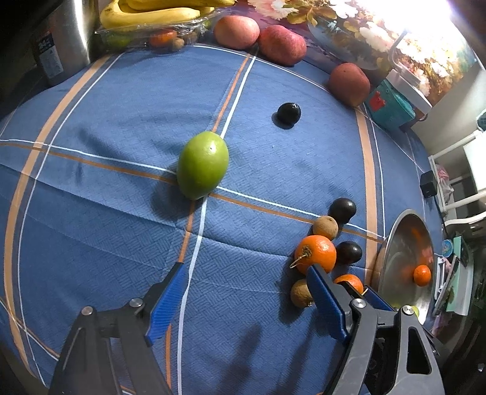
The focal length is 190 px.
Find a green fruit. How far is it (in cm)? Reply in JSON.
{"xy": [205, 156], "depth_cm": 12.1}
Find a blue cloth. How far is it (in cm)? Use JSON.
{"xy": [103, 217], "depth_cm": 12.0}
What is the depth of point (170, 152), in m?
0.148
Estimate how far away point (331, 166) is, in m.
0.196
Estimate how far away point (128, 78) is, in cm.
14.9
